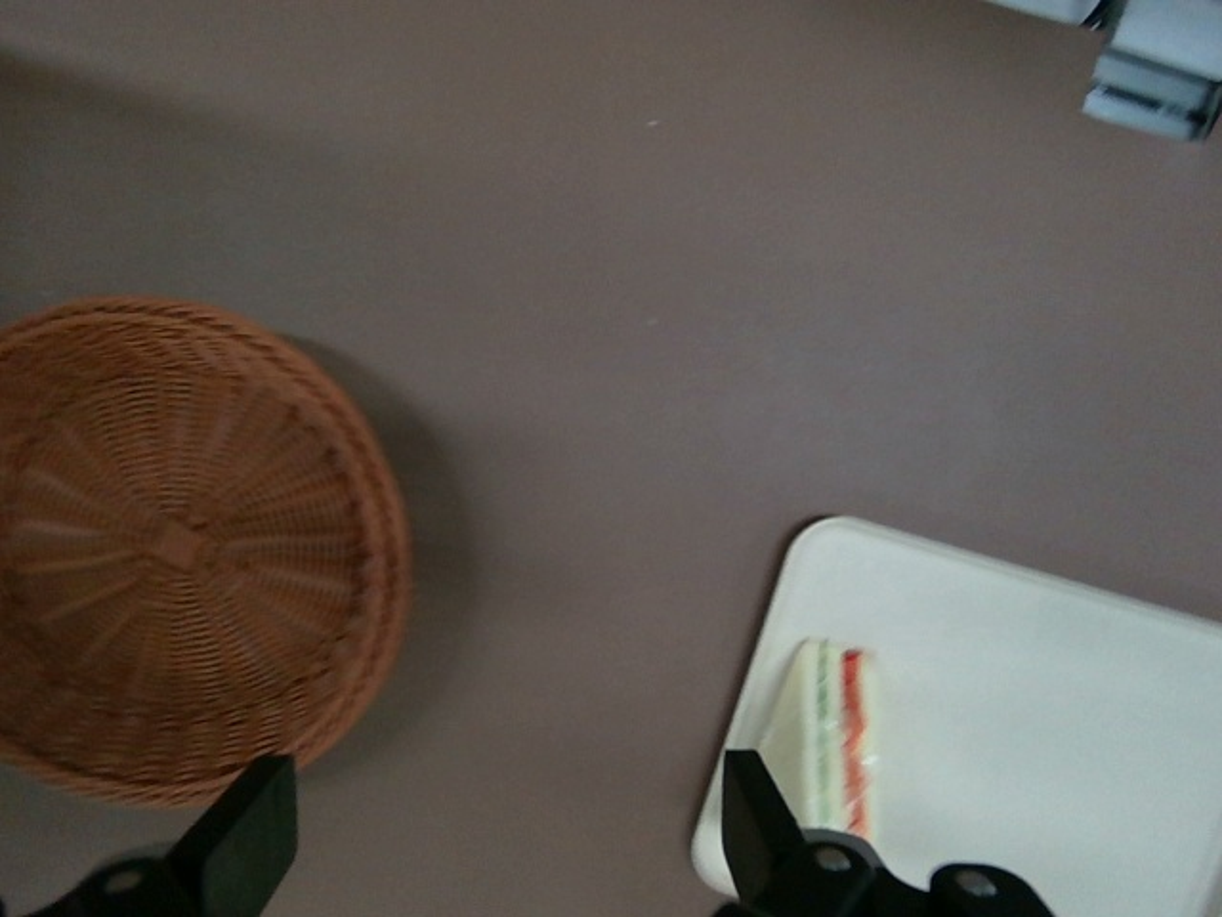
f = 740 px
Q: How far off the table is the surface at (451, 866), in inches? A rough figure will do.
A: around 0 inches
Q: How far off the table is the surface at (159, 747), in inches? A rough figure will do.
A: around 1 inch
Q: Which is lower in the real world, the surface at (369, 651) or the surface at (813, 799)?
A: the surface at (369, 651)
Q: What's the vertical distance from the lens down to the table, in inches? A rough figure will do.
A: around 18 inches
